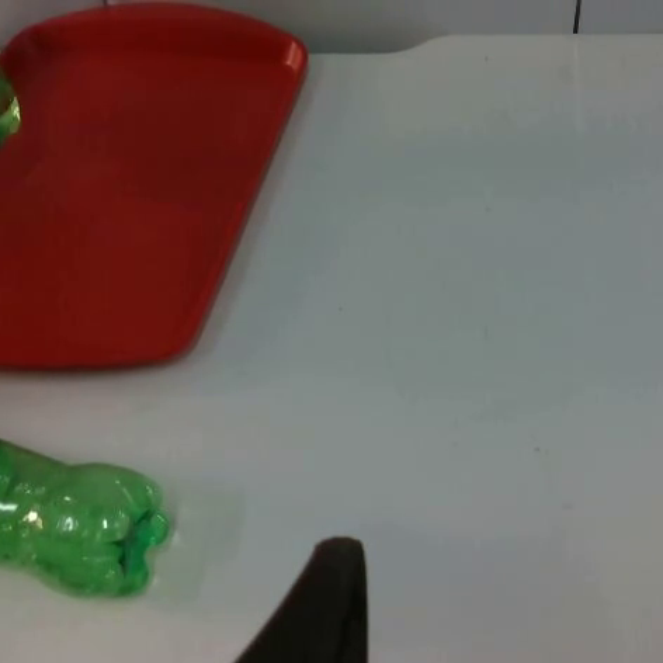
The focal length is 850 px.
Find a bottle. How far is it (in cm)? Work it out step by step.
Position in the image: (82, 526)
Opposite edges: (38, 573), (65, 464)
Apparent size = √((65 - 38)² + (573 - 464)²) = 112 px
Physical size ≈ 5.0 cm
Distance from the camera = focal length · physical size / apparent size = 850 · 5.0 / 112 = 37.9 cm
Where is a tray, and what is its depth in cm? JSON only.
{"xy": [100, 225], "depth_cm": 58.6}
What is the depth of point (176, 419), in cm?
48.1
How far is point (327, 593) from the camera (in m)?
0.094
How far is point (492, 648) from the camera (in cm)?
39.0
